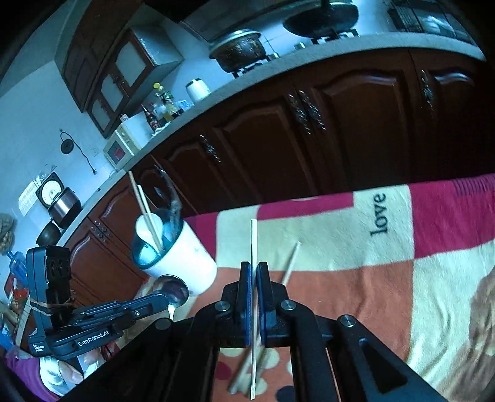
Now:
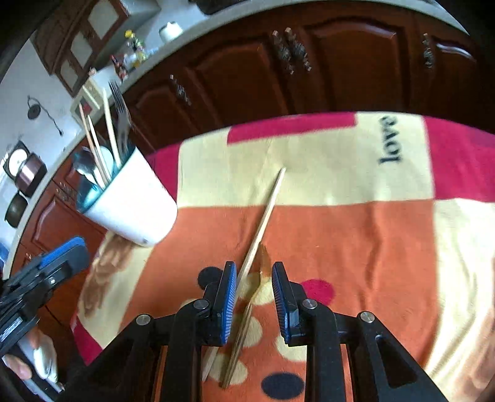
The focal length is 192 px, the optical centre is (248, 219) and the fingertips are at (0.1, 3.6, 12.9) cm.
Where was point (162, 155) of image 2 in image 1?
[202, 220]
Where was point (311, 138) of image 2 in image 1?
[319, 218]
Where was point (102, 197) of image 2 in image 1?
[161, 260]
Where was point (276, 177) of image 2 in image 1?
[293, 249]
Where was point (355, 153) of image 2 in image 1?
[352, 228]
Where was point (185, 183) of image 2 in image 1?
[223, 247]
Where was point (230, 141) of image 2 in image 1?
[258, 218]
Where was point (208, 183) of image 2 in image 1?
[241, 250]
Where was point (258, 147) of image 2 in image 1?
[279, 224]
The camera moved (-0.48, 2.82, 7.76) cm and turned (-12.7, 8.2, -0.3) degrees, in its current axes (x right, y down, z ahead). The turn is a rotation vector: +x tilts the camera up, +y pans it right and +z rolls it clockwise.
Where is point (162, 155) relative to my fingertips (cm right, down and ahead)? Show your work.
Same point in image 1: (202, 220)
Lens distortion: too large to triangulate
Depth ≈ 29.6 cm
Right of the camera ≈ -15.0 cm
Down from the camera ≈ -11.2 cm
Offset = (right, down, depth) - fingertips = (-15.0, -11.2, 29.6) - (0.1, 3.6, 12.9) = (-15.1, -14.8, 16.7) cm
Would closing now pinch that exact spot? no
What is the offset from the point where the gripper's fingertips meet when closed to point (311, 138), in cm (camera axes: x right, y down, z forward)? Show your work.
Same point in image 1: (319, 218)
Lens distortion: too large to triangulate
Depth ≈ 18.4 cm
Right of the camera ≈ 6.6 cm
Down from the camera ≈ -8.7 cm
Offset = (right, down, depth) - fingertips = (6.6, -8.7, 18.4) - (0.1, 3.6, 12.9) = (6.5, -12.3, 5.5) cm
Would closing now pinch that exact spot? no
